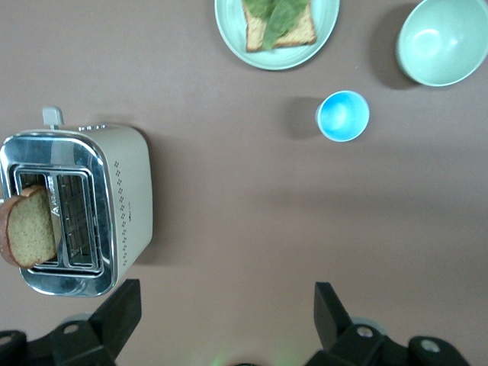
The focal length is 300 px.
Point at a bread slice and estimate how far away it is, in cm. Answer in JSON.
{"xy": [29, 235], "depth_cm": 39.1}
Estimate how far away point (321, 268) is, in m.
0.609
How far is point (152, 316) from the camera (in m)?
0.656
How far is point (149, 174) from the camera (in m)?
0.549
